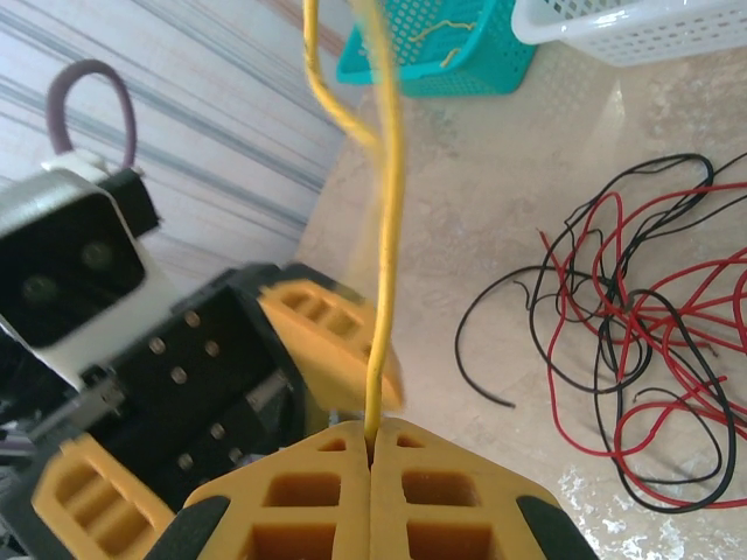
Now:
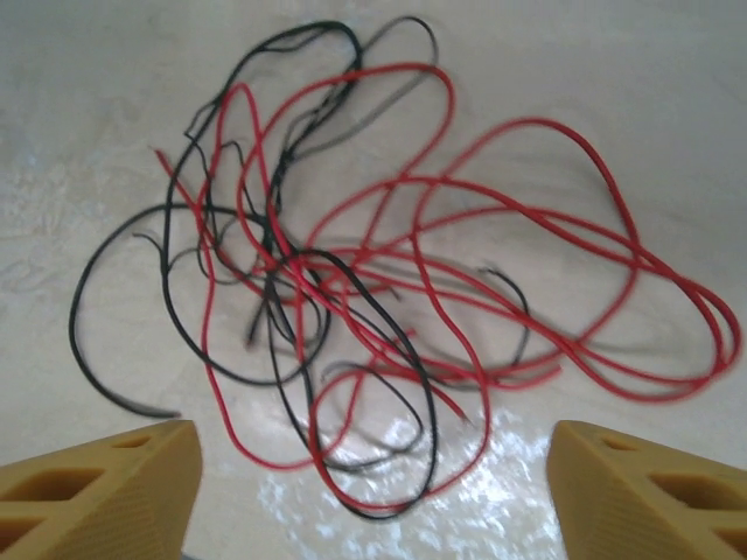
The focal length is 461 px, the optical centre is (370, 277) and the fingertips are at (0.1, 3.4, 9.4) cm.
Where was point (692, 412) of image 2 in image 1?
out of view
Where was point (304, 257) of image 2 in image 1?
[637, 307]
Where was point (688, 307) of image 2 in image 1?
out of view
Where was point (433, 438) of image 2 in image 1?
[729, 472]
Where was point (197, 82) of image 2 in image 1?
[579, 190]
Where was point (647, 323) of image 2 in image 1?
out of view
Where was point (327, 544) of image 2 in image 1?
[610, 537]
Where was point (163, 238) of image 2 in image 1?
[536, 285]
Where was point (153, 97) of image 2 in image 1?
[546, 199]
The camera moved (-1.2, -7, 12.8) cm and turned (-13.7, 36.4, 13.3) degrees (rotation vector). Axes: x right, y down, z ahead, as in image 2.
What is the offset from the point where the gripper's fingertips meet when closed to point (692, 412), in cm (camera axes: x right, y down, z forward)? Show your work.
Same point in image 1: out of view, so can't triangulate
Estimated depth ≈ 20.0 cm
Right of the camera = (x - centre x) × depth / focal length = (692 - 370) × 20.0 / 461 = 14.0 cm
Down from the camera = (y - centre y) × depth / focal length = (412 - 277) × 20.0 / 461 = 5.9 cm
From the fingertips = (right, down, depth) - fingertips = (14.0, 5.9, 20.0) - (0.1, 3.4, 9.4) = (13.9, 2.5, 10.6) cm
If I closed now, would that point be between the fingertips? no
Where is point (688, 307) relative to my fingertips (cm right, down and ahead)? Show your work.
Same point in image 1: out of view, so can't triangulate
Estimated depth ≈ 20.0 cm
Right of the camera ≈ 14.0 cm
Down from the camera ≈ 1.3 cm
From the fingertips = (right, down, depth) - fingertips = (14.0, 1.3, 20.0) - (0.1, 3.4, 9.4) = (13.9, -2.1, 10.6) cm
If I closed now, would that point be between the fingertips? no
